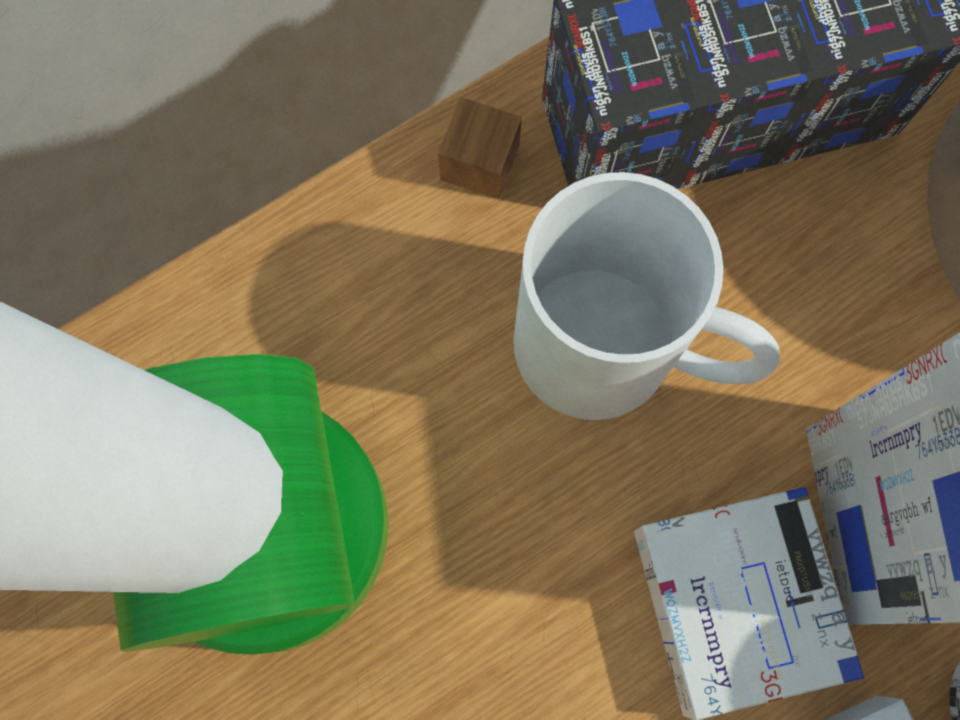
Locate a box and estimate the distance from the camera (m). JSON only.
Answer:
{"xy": [747, 604], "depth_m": 0.466}

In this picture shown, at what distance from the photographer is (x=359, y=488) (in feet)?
1.549

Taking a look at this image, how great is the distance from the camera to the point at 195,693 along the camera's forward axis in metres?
0.485

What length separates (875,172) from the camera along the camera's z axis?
21.48 inches

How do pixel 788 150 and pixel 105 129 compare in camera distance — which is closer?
pixel 788 150

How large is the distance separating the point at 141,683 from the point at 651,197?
1.001ft

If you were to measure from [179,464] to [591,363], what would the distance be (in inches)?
6.88

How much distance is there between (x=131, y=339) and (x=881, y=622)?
358mm

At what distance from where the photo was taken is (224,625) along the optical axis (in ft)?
1.191

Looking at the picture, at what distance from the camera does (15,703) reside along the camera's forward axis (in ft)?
1.588

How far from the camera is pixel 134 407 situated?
0.891 feet

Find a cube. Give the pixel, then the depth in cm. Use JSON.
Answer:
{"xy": [479, 147], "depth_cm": 51.5}

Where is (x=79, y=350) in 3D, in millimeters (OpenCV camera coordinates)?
(-94, -2, 257)

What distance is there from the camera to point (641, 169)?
0.504 metres

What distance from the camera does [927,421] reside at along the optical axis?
38.1 cm

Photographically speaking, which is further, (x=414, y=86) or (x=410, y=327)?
(x=414, y=86)

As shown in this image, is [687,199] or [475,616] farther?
[475,616]

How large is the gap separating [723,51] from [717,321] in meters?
0.119

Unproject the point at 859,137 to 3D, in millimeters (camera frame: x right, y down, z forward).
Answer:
(186, -109, 539)
